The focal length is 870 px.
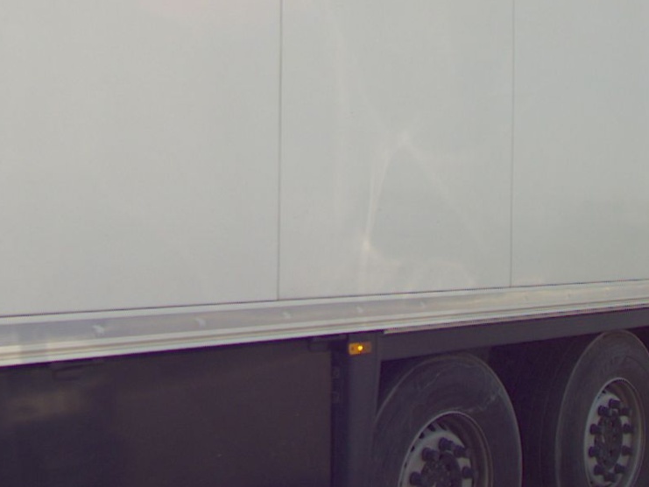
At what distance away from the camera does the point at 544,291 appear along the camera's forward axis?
3489mm

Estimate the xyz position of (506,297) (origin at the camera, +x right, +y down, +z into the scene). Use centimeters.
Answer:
(68, 20, 333)

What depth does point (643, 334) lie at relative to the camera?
5411mm

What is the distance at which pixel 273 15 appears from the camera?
2.55 meters

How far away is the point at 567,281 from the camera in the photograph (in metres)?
3.56

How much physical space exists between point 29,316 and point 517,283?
197cm

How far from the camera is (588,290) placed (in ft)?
12.1

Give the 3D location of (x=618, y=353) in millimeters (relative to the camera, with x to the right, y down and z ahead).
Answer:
(2350, 845, 7136)

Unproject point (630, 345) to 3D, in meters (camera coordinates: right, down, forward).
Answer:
(2.42, 0.78, 7.09)

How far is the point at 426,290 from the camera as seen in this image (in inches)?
123

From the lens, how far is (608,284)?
3905 millimetres

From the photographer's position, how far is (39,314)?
1.96m

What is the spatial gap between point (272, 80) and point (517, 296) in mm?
1344

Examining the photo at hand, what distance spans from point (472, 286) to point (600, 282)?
0.92 m

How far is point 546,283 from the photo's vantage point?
3.51m
